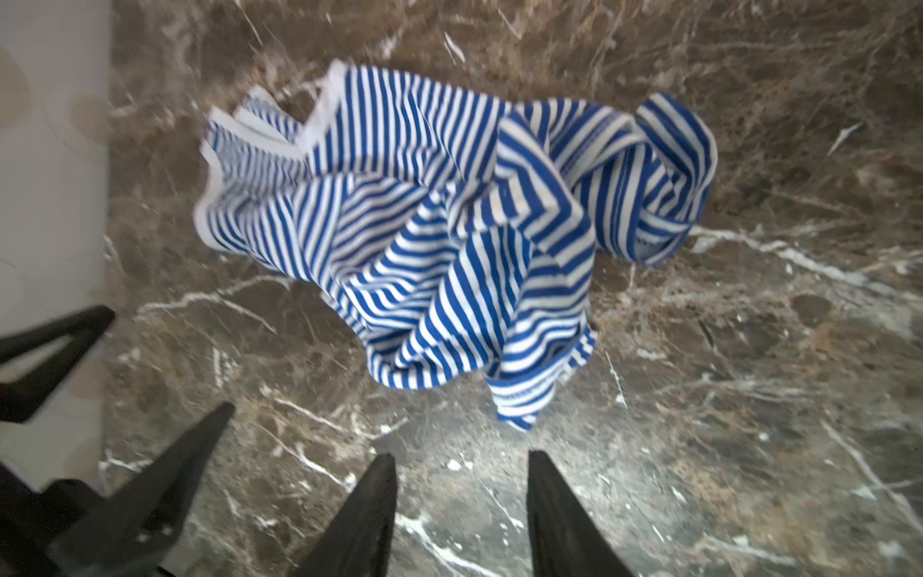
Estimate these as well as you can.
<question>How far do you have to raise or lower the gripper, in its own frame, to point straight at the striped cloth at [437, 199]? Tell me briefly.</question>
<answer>It's 5.4 cm up in the gripper's frame.</answer>
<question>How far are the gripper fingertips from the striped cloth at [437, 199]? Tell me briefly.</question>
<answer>Estimated at 10.7 cm.</answer>
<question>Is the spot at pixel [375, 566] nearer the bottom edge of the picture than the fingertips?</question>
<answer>Yes.</answer>
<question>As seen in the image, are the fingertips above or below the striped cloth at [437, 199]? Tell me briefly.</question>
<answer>The fingertips appear below the striped cloth at [437, 199] in the image.</answer>
